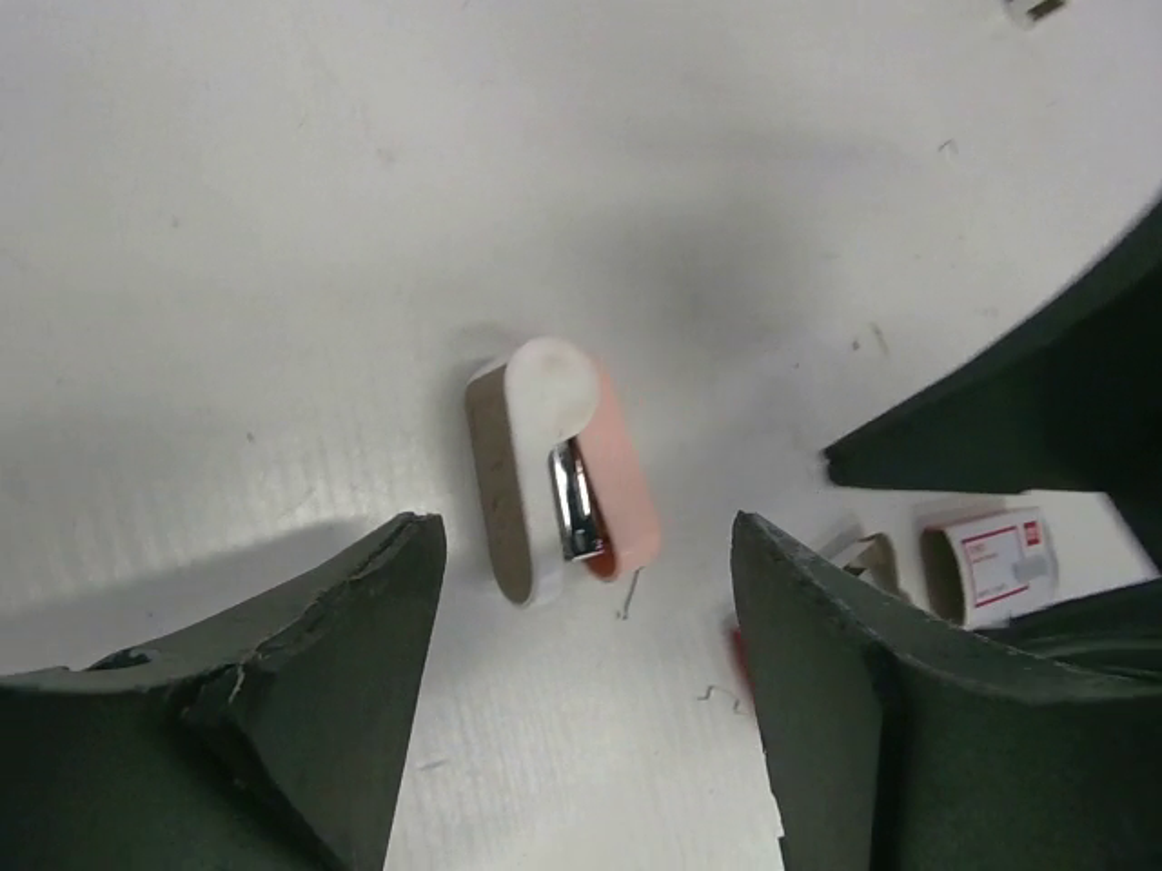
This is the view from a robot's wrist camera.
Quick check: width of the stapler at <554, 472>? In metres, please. Approximately 0.041 m.
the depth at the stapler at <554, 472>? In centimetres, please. Approximately 17.7 cm.
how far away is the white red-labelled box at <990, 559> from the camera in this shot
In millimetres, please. Approximately 281 mm.
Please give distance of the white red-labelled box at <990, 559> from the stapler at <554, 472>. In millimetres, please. Approximately 202 mm.
